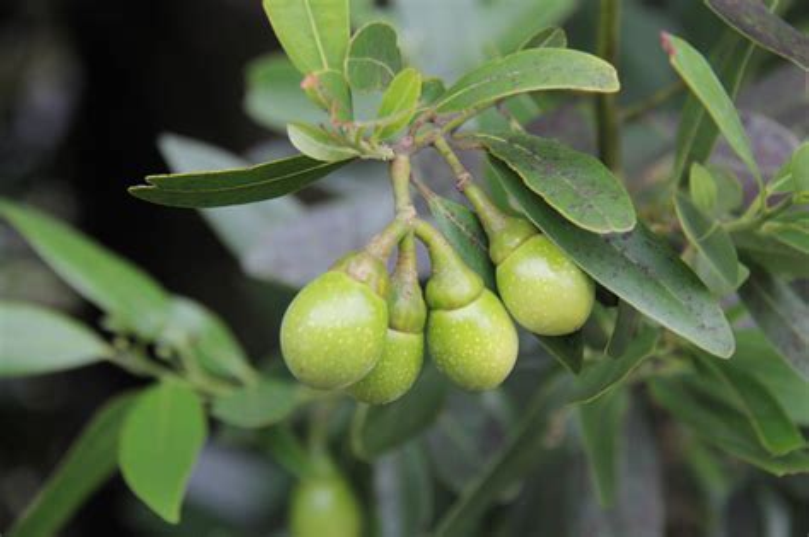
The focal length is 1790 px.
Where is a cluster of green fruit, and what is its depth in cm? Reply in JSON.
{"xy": [446, 314], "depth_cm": 34.1}
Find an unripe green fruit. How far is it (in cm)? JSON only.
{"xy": [333, 331], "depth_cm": 32.3}
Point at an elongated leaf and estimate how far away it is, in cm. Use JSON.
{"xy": [635, 271], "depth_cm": 34.5}
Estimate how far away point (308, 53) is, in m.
0.345
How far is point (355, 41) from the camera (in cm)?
34.5
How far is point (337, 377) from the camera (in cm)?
32.6
